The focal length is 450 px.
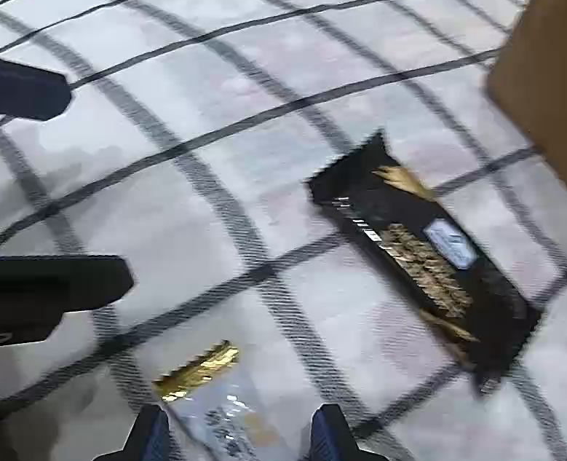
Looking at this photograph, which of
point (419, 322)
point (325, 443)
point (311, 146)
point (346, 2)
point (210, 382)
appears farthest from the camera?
point (346, 2)

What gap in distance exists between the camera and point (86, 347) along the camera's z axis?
130 millimetres

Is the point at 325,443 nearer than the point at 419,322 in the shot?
Yes

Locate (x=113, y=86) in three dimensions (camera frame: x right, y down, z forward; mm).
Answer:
(-73, -66, 181)

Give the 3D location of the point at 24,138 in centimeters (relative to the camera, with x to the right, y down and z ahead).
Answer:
(-10.8, -4.3, 16.6)

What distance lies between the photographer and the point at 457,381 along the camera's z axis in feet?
0.45

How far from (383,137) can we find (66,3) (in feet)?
0.62

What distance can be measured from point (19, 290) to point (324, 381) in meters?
0.09

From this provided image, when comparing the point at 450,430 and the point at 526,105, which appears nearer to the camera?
the point at 450,430

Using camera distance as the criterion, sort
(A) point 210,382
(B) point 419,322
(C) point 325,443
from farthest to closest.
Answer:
1. (B) point 419,322
2. (A) point 210,382
3. (C) point 325,443

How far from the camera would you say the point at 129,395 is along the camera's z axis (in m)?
0.12

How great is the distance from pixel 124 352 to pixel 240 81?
0.395ft

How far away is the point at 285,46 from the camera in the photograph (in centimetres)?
19.9

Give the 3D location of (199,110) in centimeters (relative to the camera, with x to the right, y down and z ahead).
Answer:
(-3.3, -5.0, 17.7)

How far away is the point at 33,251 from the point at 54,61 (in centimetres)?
10.4

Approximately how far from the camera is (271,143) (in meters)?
0.17

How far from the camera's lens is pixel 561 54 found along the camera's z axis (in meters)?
0.15

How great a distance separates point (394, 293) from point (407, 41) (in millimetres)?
137

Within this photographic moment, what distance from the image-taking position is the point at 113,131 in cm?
16.9

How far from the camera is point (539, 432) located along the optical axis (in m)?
0.13

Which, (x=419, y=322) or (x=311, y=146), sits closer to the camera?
(x=419, y=322)

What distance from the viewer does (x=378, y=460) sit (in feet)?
0.29

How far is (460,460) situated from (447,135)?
13.0 centimetres
